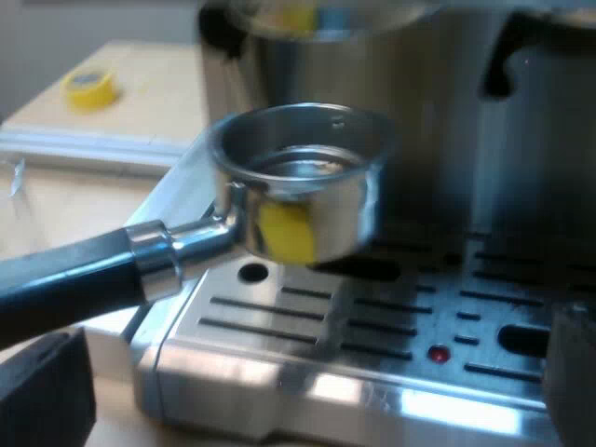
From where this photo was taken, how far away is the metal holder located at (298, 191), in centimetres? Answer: 16.9 cm.
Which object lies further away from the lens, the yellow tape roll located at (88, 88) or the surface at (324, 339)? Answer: The yellow tape roll located at (88, 88).
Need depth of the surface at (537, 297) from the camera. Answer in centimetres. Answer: 30.0 cm.
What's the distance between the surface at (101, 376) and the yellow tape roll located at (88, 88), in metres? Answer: 0.376 m.
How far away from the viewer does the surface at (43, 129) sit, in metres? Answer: 0.556 m.
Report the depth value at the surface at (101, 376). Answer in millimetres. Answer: 352 mm.
